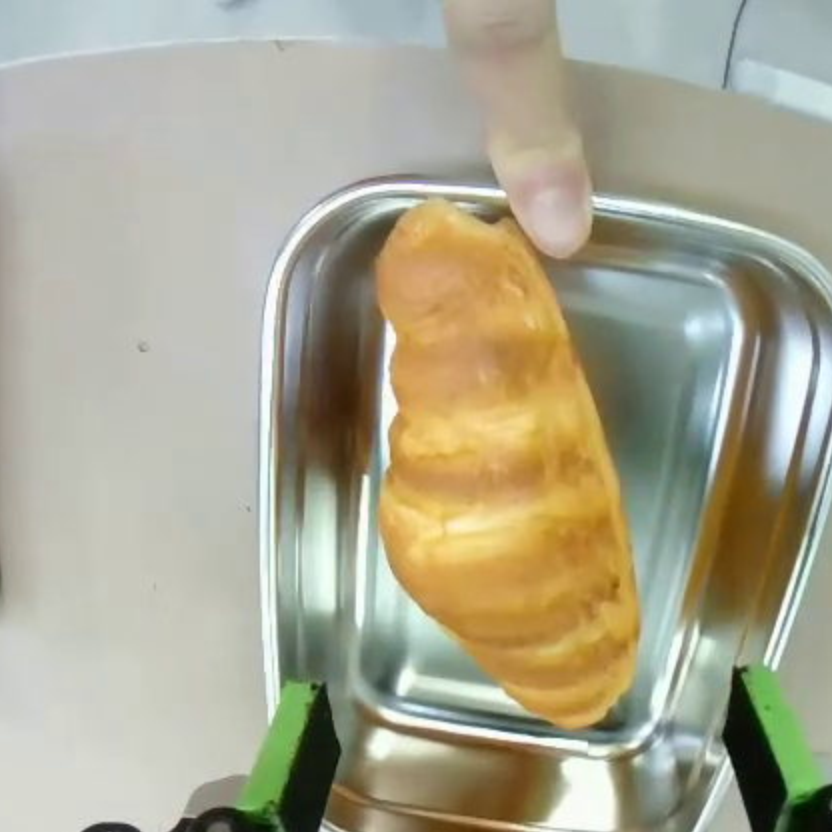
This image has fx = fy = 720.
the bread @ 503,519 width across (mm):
46
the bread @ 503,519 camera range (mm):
139
